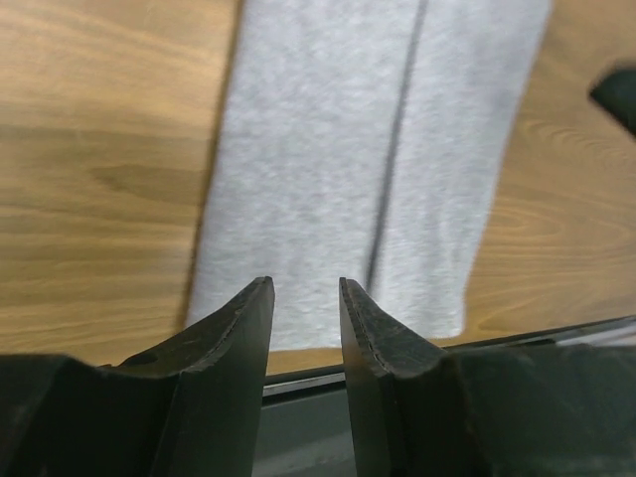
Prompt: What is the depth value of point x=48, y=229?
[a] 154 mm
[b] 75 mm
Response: [a]

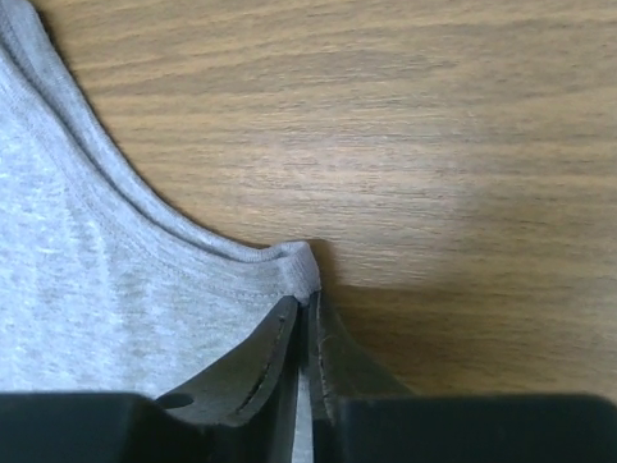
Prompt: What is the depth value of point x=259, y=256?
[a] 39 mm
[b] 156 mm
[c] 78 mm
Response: [b]

